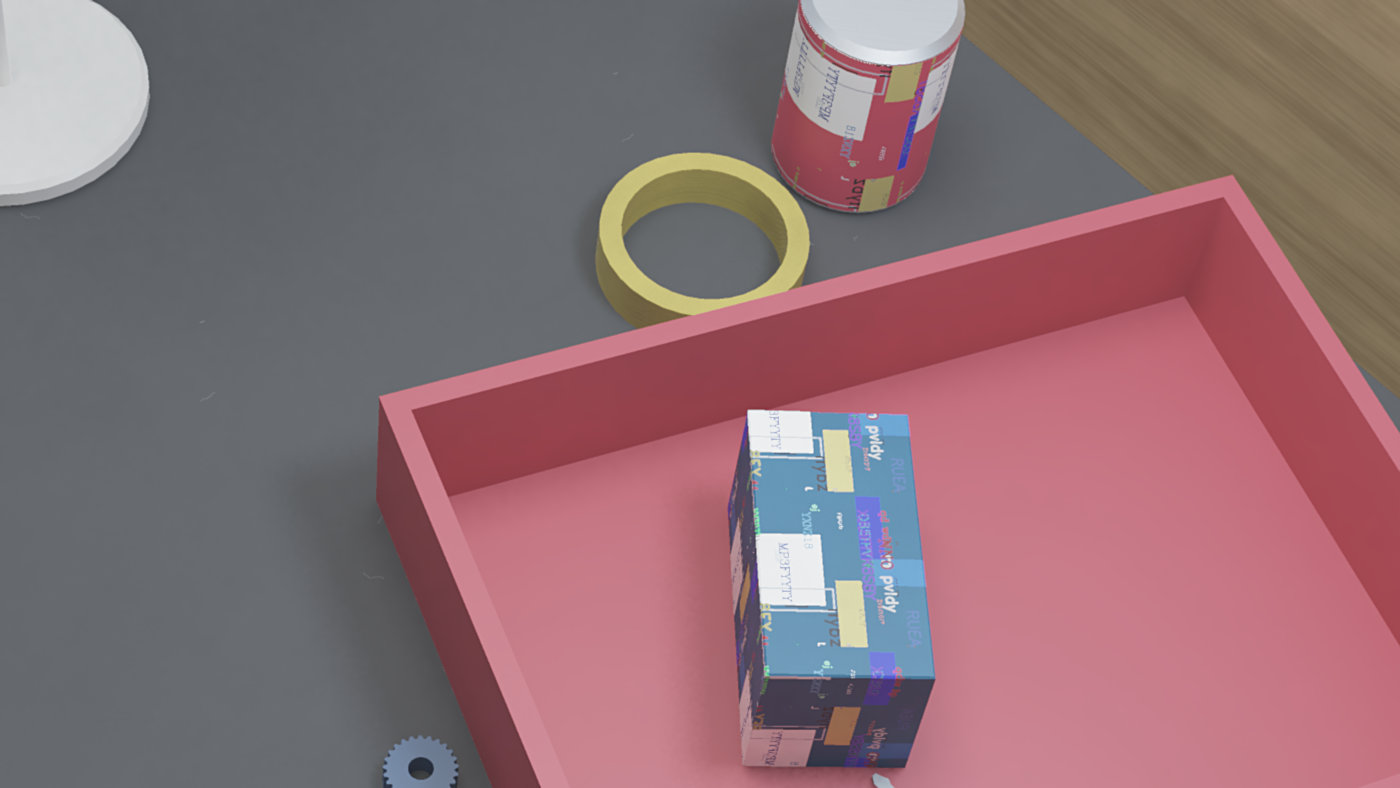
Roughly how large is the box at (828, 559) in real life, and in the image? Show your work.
Real size ≈ 14.4 cm
Edges: (820, 412), (841, 766)
Size in pixels = √((841 − 820)² + (766 − 412)²) = 355 px
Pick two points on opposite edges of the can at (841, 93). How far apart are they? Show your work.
Real size ≈ 7.2 cm
Edges: (783, 82), (939, 113)
Size in pixels = √((939 − 783)² + (113 − 82)²) = 159 px
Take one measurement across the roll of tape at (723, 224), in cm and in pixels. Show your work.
Real size ≈ 9.8 cm
Edges: (596, 257), (798, 205)
Size in pixels = √((798 − 596)² + (257 − 205)²) = 209 px
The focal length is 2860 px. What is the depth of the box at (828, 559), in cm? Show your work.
Depth = focal length × real size ÷ size in pixels = 2860 × 14.4 ÷ 355 = 116.0 cm
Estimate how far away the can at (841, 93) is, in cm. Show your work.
Depth = focal length × real size ÷ size in pixels = 2860 × 7.2 ÷ 159 = 129.5 cm
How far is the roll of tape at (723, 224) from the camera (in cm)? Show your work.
Depth = focal length × real size ÷ size in pixels = 2860 × 9.8 ÷ 209 = 134.1 cm
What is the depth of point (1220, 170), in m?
1.77
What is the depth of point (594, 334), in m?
1.28
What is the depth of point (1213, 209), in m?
1.27
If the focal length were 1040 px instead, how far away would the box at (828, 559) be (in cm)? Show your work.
Depth = focal length × real size ÷ size in pixels = 1040 × 14.4 ÷ 355 = 42.2 cm
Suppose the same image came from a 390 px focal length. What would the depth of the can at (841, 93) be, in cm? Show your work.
Depth = focal length × real size ÷ size in pixels = 390 × 7.2 ÷ 159 = 17.7 cm
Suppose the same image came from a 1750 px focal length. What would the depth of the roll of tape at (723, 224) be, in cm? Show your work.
Depth = focal length × real size ÷ size in pixels = 1750 × 9.8 ÷ 209 = 82.1 cm
